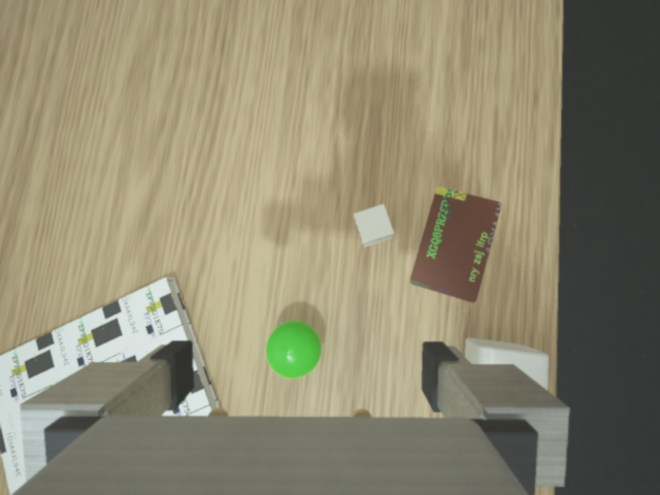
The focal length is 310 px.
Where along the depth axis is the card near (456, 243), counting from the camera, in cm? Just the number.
25.8

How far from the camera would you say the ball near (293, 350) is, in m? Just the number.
0.222

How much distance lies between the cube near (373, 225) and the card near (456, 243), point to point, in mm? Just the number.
72

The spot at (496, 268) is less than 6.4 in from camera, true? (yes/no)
No

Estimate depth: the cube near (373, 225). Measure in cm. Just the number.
24.4

